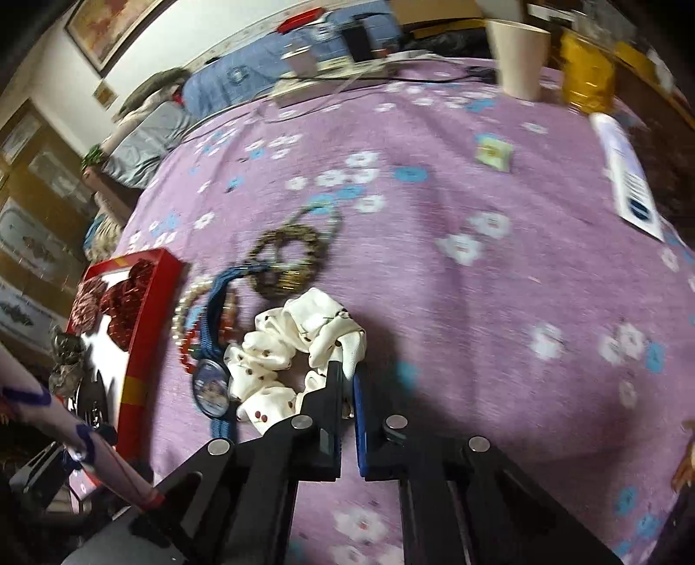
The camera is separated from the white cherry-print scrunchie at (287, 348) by 13.9 centimetres.
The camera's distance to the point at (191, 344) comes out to 17.9 centimetres.
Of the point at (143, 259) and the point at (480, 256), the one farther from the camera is the point at (143, 259).
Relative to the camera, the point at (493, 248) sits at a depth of 14.6 centimetres.
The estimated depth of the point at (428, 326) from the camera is 14.1 centimetres.
